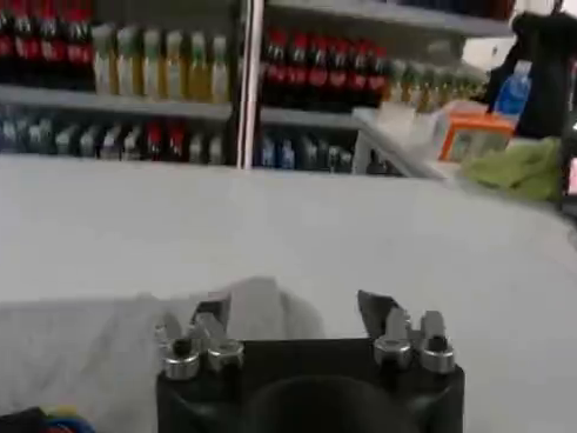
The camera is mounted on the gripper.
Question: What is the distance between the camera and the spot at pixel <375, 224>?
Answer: 1.7 ft, roughly.

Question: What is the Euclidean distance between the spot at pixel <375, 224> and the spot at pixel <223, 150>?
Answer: 3.3 ft

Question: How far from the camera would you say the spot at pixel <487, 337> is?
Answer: The spot at pixel <487, 337> sits about 1.1 ft away.

